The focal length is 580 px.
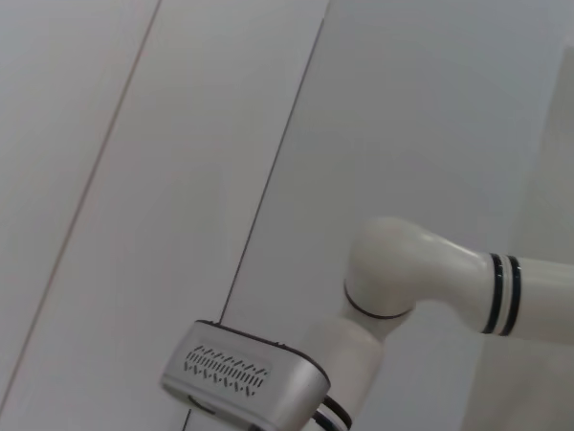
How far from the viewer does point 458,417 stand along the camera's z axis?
2.645 ft

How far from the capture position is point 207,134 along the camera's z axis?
2.508 feet

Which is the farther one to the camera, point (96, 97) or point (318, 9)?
point (318, 9)

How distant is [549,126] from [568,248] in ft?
1.19

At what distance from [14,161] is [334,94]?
566mm

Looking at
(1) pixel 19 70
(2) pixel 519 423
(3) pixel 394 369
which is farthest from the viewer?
(2) pixel 519 423

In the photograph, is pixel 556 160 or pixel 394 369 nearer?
pixel 394 369

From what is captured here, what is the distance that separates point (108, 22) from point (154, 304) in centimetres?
34.7

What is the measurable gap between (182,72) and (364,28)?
40.1 centimetres

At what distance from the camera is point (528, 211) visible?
169.3cm

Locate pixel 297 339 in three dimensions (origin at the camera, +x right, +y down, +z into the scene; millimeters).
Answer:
(15, 188, 881)

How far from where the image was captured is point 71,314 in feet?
2.00

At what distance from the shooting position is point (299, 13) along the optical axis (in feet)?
2.97

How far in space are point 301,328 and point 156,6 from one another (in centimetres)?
49.8

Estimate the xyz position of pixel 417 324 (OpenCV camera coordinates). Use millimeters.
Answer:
(189, 158, 846)

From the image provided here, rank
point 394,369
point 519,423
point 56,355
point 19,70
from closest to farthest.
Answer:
point 19,70
point 56,355
point 394,369
point 519,423

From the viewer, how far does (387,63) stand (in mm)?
946

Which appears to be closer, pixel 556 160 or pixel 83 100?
pixel 83 100

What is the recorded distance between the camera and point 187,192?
0.76m

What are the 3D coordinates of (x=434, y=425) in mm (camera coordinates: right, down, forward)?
(204, 291, 809)

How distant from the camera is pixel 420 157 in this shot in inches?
35.49

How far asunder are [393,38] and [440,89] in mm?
117

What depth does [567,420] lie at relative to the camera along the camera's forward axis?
147.7 cm
